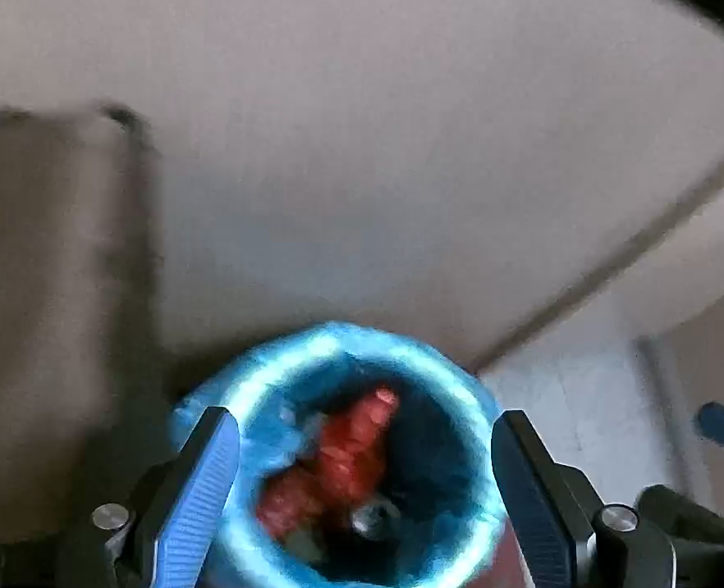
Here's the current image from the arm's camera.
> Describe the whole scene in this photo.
A gripper with two dark fingers is positioned over a round bin lined with shiny blue plastic, which has crumpled red material and other items inside. Behind it is a plain beige-grey surface, with a darker brown shape on the left. Pale flooring shows at the right.
> How far do you reckon the point at column 455, row 122 is from the crumpled red plastic bag at column 354, row 453 in centimeters? Just the number.
30.4
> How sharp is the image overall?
Rather soft and blurry
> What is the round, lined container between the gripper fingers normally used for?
Holding trash
> Next: depth of the crumpled red plastic bag at column 354, row 453 minus depth of the point at column 362, row 100. (in centimeters) Just the number.
22.6
> how far away is the blue bag at column 280, row 584 from the camera in this shot
(in centimeters) Just the number.
30.5
> hey which is further back, the point at column 455, row 122 or the point at column 520, row 171
point at column 520, row 171
